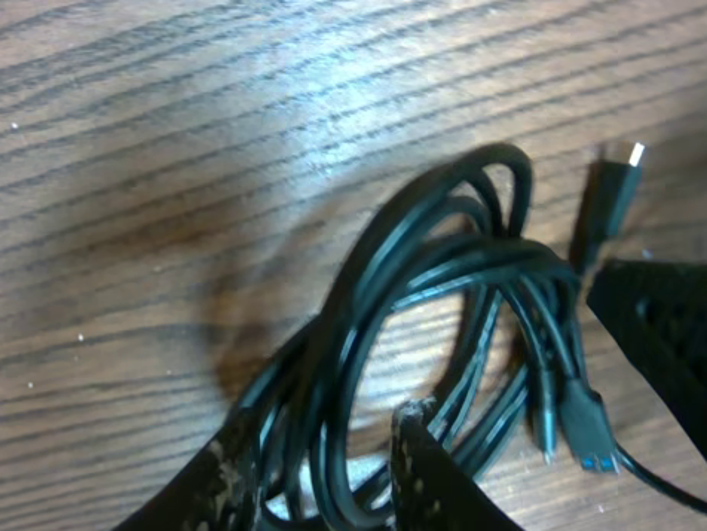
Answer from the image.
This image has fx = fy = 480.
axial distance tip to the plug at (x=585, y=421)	0.053 m
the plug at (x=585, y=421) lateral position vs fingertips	right 0.087 m
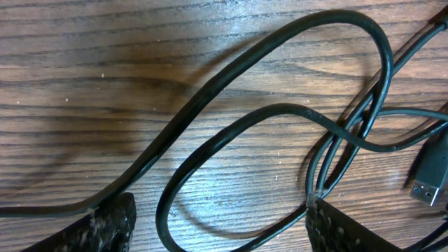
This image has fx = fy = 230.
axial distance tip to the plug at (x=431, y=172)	0.044 m
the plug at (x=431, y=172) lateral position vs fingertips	right 0.131 m
